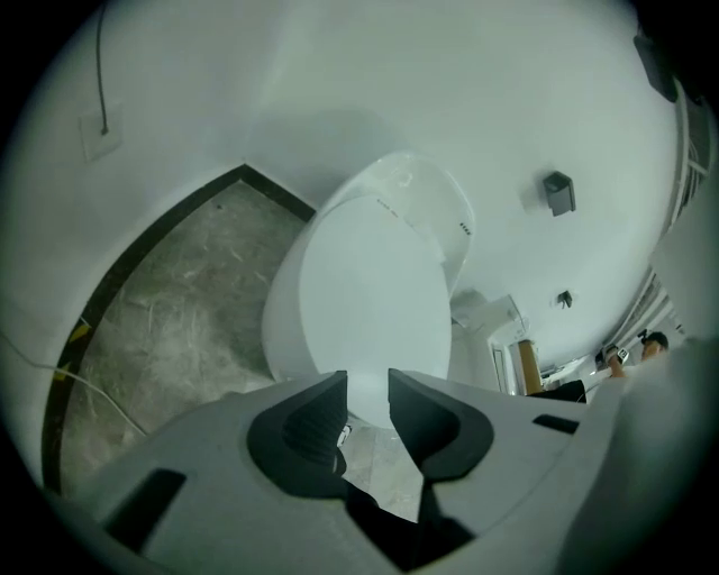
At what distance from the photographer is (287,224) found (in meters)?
0.739

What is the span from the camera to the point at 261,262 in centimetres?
58.2

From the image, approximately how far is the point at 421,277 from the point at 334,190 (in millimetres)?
590

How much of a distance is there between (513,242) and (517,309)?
0.379 metres

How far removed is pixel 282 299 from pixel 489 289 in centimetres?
130.1

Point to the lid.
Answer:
(361, 285)

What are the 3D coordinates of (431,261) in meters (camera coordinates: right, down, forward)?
(0.180, -0.074, 0.439)

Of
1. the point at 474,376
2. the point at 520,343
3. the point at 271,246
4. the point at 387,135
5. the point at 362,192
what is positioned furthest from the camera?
the point at 520,343

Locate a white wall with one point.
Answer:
[336,90]

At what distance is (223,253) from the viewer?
19.31 inches

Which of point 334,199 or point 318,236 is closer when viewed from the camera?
point 318,236

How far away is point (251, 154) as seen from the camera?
55.5 centimetres

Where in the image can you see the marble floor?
(169, 315)

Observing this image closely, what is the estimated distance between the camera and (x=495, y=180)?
543mm

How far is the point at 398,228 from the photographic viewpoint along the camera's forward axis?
365 millimetres

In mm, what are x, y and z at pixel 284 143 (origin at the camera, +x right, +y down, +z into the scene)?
(-330, -597, 530)

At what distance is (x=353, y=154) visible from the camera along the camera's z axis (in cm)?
56.5

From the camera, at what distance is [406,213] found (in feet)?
1.460

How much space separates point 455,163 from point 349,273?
677 millimetres

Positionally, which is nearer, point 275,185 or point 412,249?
point 412,249
